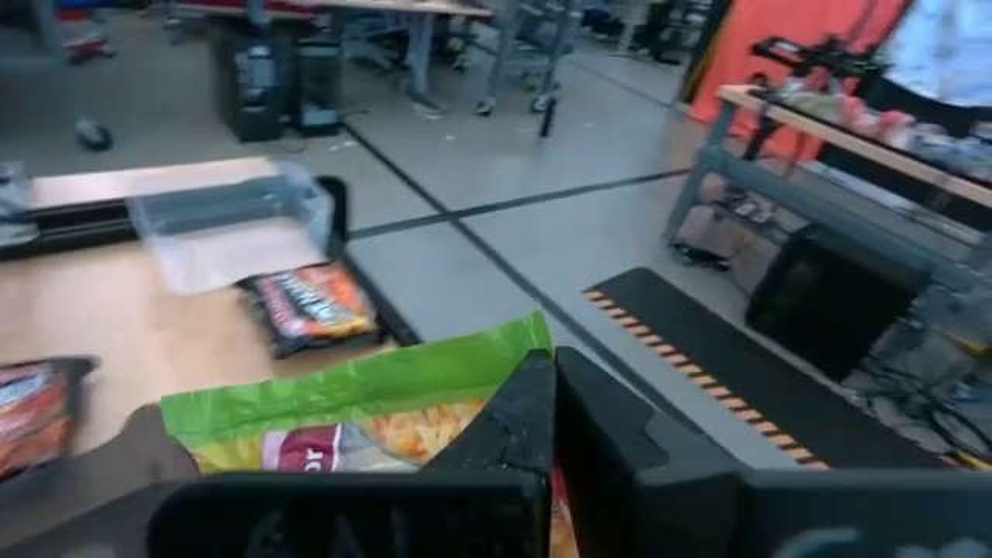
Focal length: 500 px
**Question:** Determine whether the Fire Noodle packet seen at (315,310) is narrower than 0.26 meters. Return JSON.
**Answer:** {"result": true}

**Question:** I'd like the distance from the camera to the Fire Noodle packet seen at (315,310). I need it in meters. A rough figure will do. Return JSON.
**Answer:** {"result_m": 0.52}

